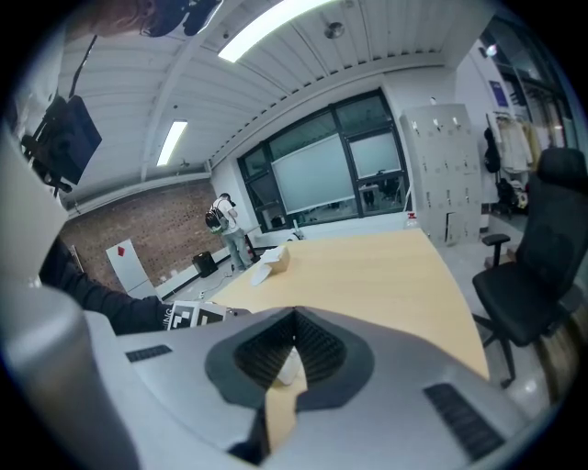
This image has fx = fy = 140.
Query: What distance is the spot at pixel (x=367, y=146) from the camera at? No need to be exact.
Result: About 200 cm
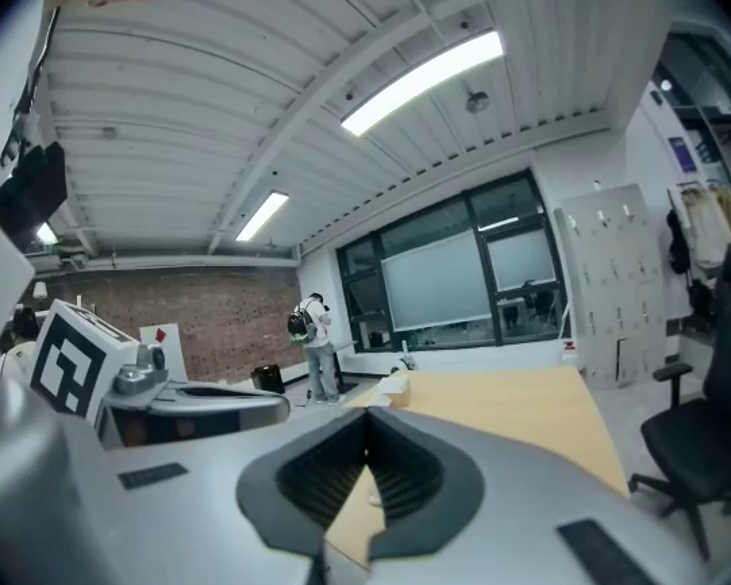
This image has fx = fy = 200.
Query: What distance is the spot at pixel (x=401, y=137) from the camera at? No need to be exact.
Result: About 190 cm
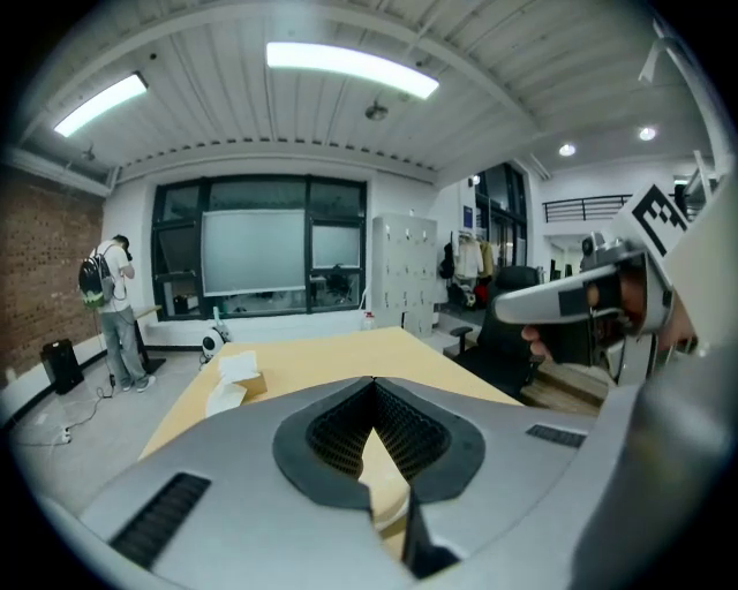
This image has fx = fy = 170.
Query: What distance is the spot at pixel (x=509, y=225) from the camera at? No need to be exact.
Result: About 439 cm
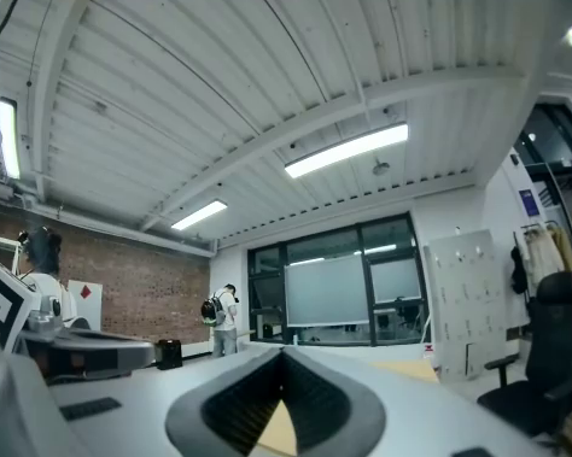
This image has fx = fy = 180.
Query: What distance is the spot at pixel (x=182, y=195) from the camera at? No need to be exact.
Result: About 234 cm
